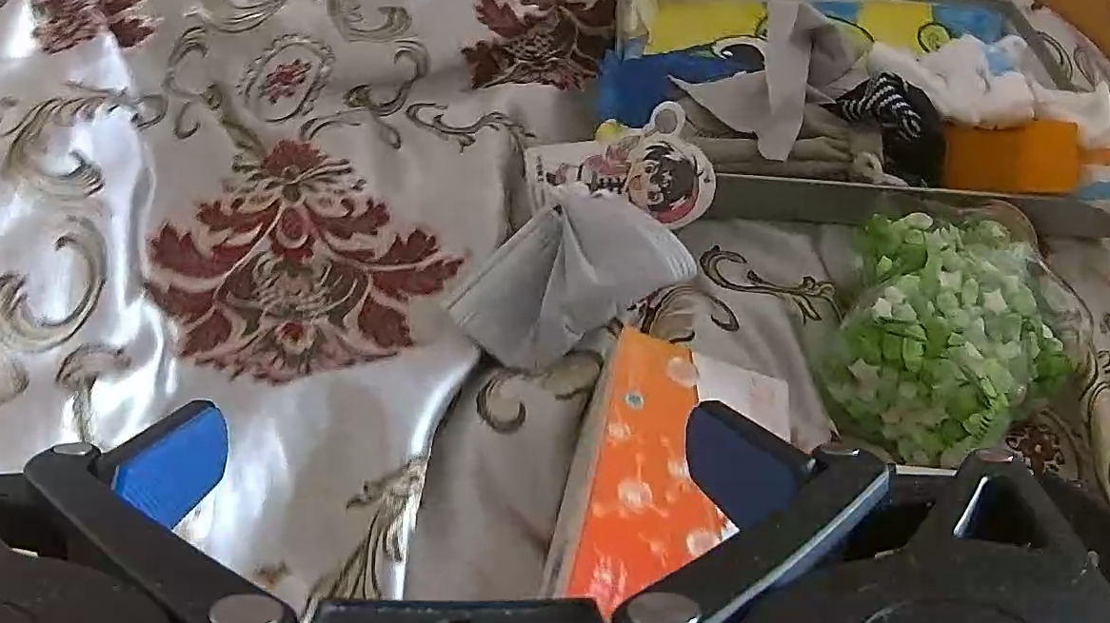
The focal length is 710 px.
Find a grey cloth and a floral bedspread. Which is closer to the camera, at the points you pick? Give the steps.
Grey cloth: pixel (588, 256), depth ≈ 29.4 cm
Floral bedspread: pixel (218, 153), depth ≈ 39.5 cm
Comparison: 29.4 < 39.5
Closer to the camera: grey cloth
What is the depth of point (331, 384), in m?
0.27
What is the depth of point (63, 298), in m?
0.27
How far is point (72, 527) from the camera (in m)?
0.07
